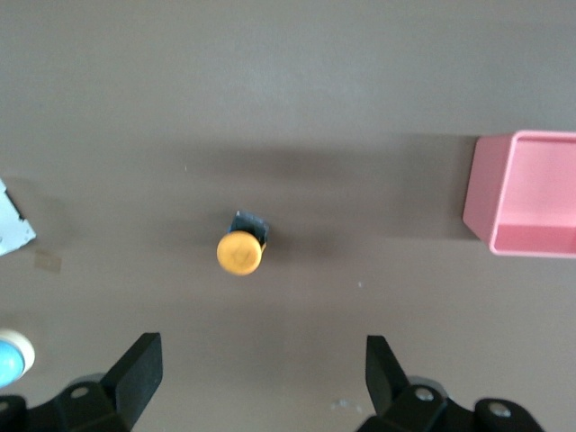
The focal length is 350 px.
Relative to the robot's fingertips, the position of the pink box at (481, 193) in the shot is higher.
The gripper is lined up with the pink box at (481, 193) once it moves 7.8 inches right and 2.4 inches up.
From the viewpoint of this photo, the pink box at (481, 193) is 13.1 inches away.
